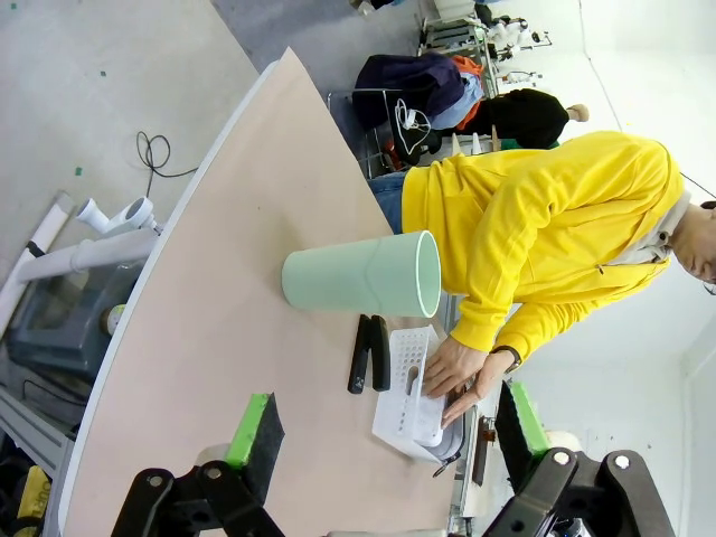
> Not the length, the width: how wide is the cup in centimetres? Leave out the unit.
7
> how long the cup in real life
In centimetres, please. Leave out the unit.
17
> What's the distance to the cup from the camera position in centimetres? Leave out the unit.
38
